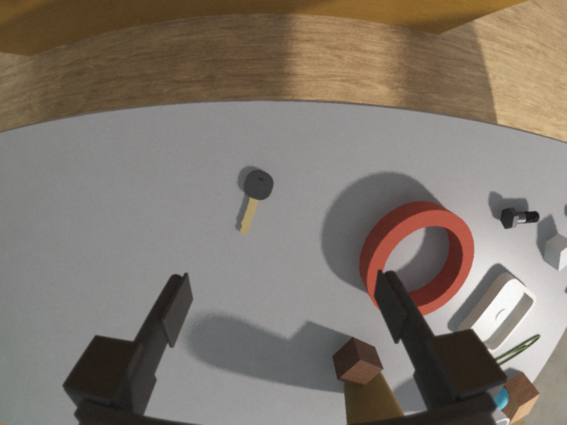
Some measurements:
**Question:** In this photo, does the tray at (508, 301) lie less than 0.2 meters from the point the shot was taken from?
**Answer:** No

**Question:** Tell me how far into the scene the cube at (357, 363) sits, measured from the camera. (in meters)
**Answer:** 0.233 meters

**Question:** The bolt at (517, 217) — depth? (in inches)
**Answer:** 8.2 inches

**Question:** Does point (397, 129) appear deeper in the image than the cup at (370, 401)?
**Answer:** No

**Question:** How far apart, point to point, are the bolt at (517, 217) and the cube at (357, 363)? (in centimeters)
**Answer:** 20.2 centimeters

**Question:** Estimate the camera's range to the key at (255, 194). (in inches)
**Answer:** 8.3 inches

